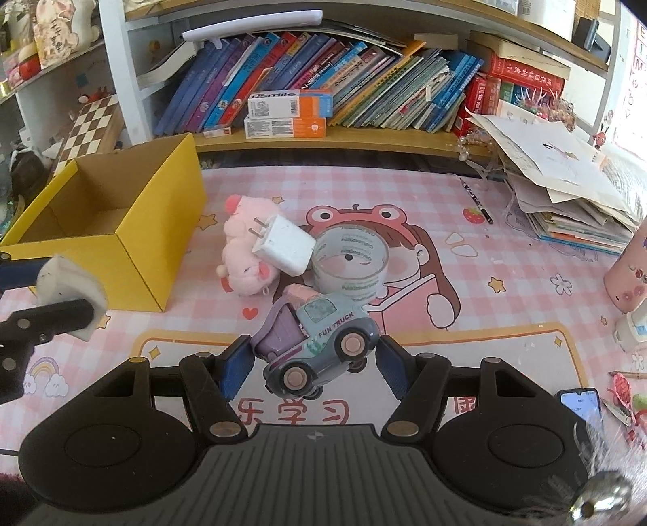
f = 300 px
Which has the larger distance to the camera, the spot at (373, 93) or the spot at (107, 282)?
Answer: spot at (373, 93)
camera to the spot at (484, 199) distance pls
(Unit: meters) No need to be exact. Leave out the unit.
Answer: 0.45
Guess how far the spot at (400, 246) is from the lens. (Unit: meters) No need to be exact. Leave out the unit.
Answer: 0.37
From where the camera sits, does the spot at (84, 328) lie nearer than the spot at (81, 194)? Return a boolean.
Answer: True
